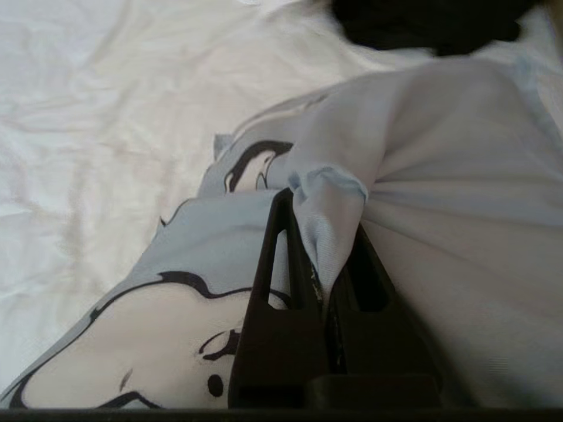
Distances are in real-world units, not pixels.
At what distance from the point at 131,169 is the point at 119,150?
0.189 ft

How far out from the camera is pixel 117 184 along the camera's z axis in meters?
0.694

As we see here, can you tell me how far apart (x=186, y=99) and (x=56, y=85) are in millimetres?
337

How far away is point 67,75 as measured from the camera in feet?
2.861

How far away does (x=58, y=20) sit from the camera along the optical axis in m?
0.983

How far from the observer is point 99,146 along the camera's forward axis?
2.453 ft

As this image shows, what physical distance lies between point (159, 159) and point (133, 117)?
13.6 centimetres

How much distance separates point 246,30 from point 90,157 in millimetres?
441

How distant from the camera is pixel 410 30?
703 mm

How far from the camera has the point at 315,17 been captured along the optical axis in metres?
0.845

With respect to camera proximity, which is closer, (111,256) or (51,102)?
(111,256)

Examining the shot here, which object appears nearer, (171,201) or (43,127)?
(171,201)

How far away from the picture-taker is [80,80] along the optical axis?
2.814ft

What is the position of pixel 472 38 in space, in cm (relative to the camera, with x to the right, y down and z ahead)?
(35.0, -31.6, 68.5)

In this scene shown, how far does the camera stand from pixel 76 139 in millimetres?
767

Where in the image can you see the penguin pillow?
[464,194]

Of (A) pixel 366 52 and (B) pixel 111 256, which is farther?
(A) pixel 366 52

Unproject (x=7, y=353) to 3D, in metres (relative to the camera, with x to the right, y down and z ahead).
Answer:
(-0.420, 0.218, 0.575)
